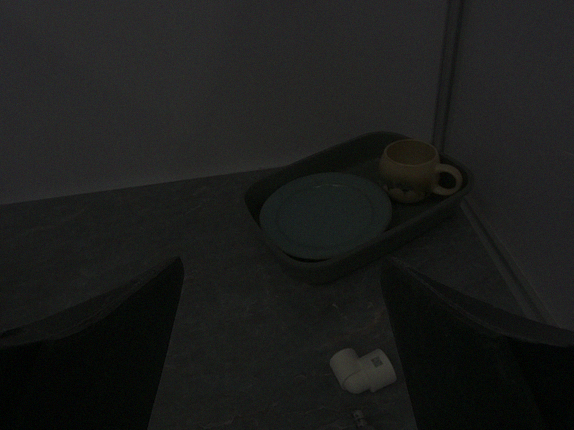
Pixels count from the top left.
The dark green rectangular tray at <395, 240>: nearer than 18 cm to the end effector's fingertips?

Nope.

